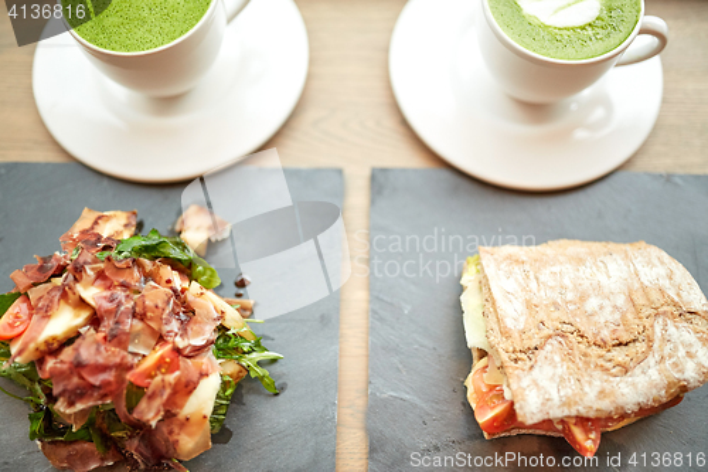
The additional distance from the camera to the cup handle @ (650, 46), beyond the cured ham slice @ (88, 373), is 0.07 m.
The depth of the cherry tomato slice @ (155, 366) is 0.35 m.
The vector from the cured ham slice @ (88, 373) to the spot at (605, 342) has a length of 0.27 m.
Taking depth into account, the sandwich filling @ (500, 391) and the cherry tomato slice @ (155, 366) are 0.19 m apart.
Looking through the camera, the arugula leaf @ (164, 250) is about 0.40 m away.
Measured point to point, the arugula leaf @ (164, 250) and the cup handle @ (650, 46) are 0.31 m apart.
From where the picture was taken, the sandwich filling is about 0.39 m away.
